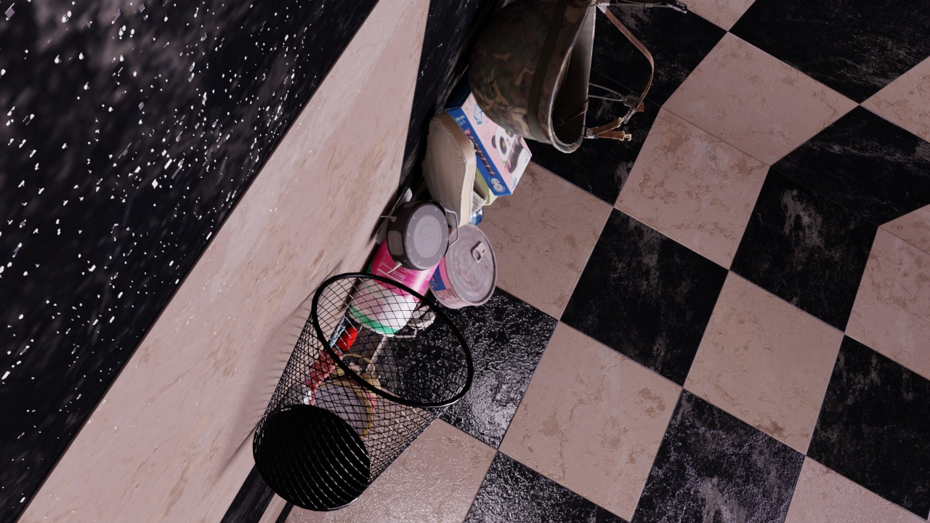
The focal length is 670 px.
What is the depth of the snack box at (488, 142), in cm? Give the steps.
Opposite edges: (457, 85), (517, 184)
True size parallel to the image plane: about 16.0 cm
Size in pixels = sqrt((517 - 457)^2 + (184 - 85)^2) = 116 px
Distance from the camera = focal length * true size / size in pixels = 670 * 16.0 / 116 = 92.4 cm
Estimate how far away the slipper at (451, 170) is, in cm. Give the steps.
Opposite edges: (434, 116), (469, 222)
True size parallel to the image plane: about 15.1 cm
Size in pixels = sqrt((469 - 434)^2 + (222 - 116)^2) = 112 px
Distance from the camera = focal length * true size / size in pixels = 670 * 15.1 / 112 = 90.3 cm
